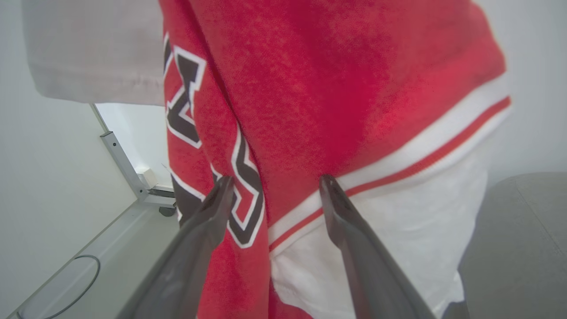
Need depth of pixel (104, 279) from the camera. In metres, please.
approx. 0.648 meters

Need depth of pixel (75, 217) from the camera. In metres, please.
approx. 0.716 meters

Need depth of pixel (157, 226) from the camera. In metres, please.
approx. 0.816 meters

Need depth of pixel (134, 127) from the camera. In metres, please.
approx. 0.842 meters

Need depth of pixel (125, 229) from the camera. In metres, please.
approx. 0.821 meters

